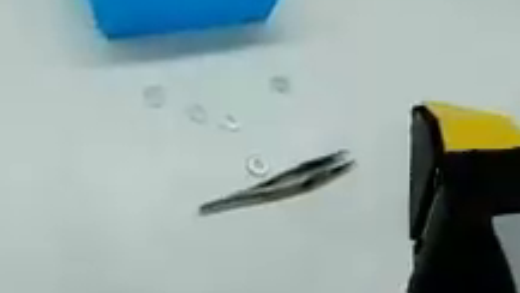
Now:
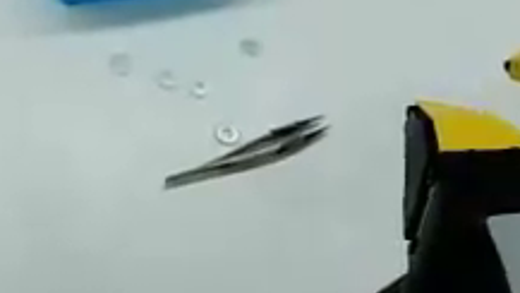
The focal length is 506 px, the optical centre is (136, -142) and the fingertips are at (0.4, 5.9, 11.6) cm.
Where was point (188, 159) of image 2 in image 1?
[220, 189]
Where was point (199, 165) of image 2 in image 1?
[232, 195]
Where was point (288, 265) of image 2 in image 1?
[313, 292]
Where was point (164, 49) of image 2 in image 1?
[197, 83]
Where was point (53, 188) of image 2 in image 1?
[89, 214]
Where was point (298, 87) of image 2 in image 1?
[326, 124]
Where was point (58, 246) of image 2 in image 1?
[92, 269]
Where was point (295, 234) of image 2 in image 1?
[320, 262]
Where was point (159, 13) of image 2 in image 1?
[195, 48]
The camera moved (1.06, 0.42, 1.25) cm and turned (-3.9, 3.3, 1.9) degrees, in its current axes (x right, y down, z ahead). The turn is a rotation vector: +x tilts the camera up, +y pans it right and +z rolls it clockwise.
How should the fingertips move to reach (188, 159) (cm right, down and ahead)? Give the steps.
In image 1: (220, 189)
Lens distortion: too large to triangulate
Depth by eye ≈ 25.7 cm
Right of the camera ≈ 3.0 cm
Down from the camera ≈ 17.5 cm
Offset = (right, down, depth) - fingertips = (3.0, 17.5, 25.7) - (0.4, 5.9, 11.6) = (2.6, 11.6, 14.1) cm
Is that point where the fingertips would close? no
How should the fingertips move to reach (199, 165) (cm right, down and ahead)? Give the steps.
In image 1: (232, 195)
Lens distortion: too large to triangulate
Depth by eye ≈ 25.5 cm
Right of the camera ≈ 3.7 cm
Down from the camera ≈ 17.9 cm
Offset = (right, down, depth) - fingertips = (3.7, 17.9, 25.5) - (0.4, 5.9, 11.6) = (3.3, 12.0, 13.9) cm
Is that point where the fingertips would close? no
